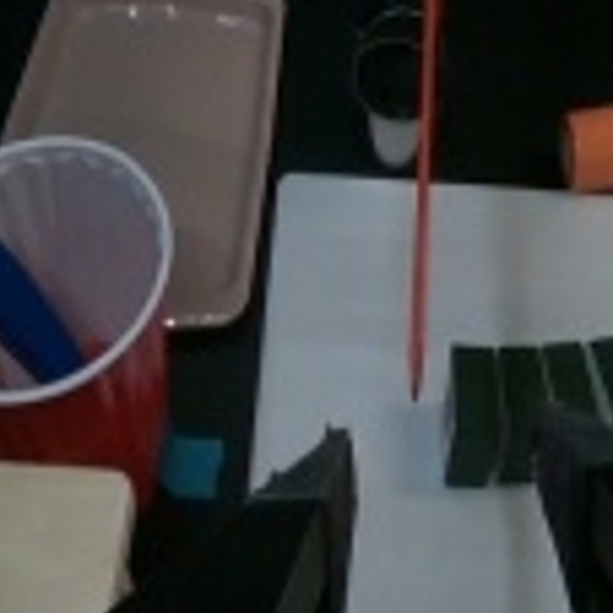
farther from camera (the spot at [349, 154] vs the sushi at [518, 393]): the spot at [349, 154]
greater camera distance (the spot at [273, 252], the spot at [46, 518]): the spot at [273, 252]
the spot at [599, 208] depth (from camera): 49.8 cm
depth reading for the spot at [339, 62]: 58.2 cm
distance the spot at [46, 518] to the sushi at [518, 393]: 21.0 cm
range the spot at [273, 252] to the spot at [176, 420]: 9.7 cm
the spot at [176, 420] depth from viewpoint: 43.3 cm
